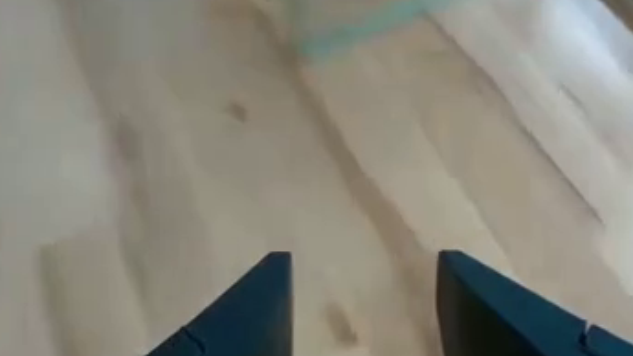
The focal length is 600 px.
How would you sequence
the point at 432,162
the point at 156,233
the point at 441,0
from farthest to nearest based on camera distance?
1. the point at 441,0
2. the point at 432,162
3. the point at 156,233

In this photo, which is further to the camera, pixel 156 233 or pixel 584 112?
pixel 584 112

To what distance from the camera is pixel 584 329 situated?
74 mm

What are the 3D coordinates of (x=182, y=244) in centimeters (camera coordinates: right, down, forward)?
(-6.9, 3.4, 30.6)

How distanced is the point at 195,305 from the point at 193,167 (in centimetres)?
8.0

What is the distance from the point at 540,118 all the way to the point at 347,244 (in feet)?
0.459

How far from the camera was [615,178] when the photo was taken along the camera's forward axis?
325 mm

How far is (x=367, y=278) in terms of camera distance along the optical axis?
0.296m

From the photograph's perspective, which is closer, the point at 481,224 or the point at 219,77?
the point at 481,224

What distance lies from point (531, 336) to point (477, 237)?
0.243 meters

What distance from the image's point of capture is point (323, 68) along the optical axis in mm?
368

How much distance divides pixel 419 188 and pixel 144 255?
0.148 meters

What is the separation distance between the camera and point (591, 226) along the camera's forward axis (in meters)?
0.309

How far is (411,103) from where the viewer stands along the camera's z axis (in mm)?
353

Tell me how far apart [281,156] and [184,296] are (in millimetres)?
93

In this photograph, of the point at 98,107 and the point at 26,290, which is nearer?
the point at 26,290

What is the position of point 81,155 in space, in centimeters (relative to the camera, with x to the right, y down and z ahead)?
(-13.2, -1.3, 33.6)

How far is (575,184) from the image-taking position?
0.323 meters

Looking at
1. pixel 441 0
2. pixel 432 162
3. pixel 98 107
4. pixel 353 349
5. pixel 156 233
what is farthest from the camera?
pixel 441 0

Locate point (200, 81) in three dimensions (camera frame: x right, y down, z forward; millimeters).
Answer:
(-70, -58, 363)

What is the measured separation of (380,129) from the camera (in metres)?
0.343

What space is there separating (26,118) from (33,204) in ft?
0.198

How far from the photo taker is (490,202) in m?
0.318
